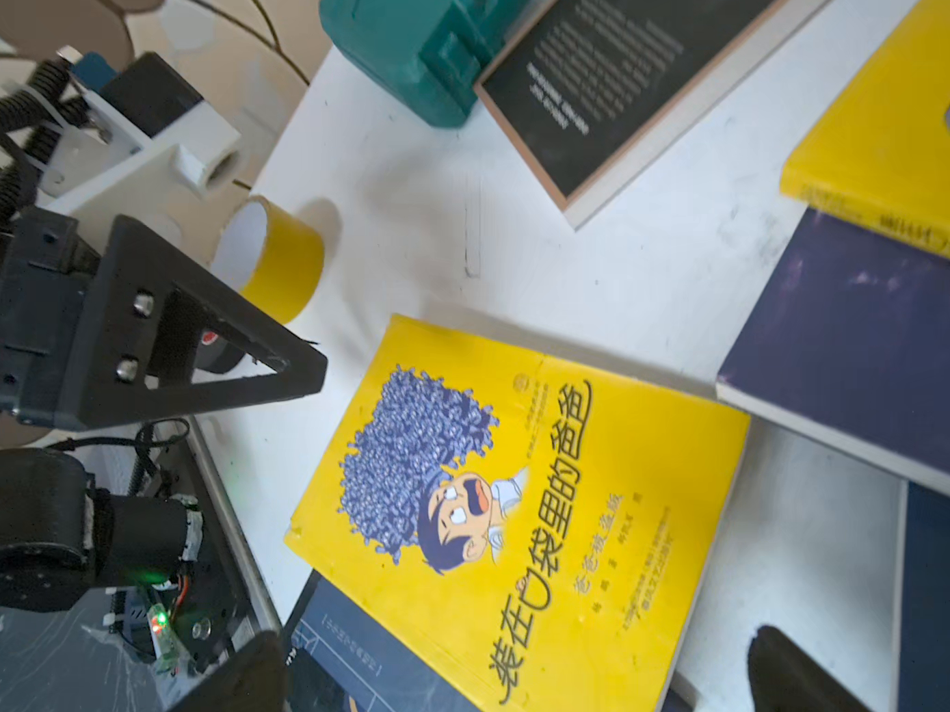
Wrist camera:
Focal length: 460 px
Gripper pointing at the yellow-covered book at [511, 506] with under 2 centimetres of offset from its axis? (yes/no) no
how far forward must the claw go to be level with the yellow-covered book at [511, 506]
In centimeters, please. 10.6
